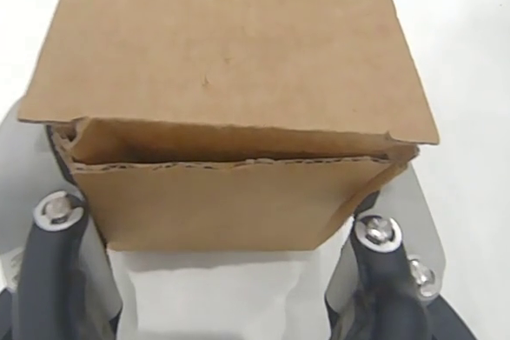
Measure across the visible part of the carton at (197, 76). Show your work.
True size ~ 8.1 cm
Edge pixels: (35, 67), (424, 91)
Size in the image = sqrt((424 - 35)**2 + (91 - 67)**2) = 390 px
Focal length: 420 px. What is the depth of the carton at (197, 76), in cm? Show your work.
Depth = focal length * true size / size in the image = 420 * 8.1 / 390 = 8.7 cm
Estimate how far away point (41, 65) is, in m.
0.085
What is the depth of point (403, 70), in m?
0.090
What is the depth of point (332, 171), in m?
0.090
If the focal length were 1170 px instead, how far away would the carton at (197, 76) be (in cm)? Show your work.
Depth = focal length * true size / size in the image = 1170 * 8.1 / 390 = 24.3 cm
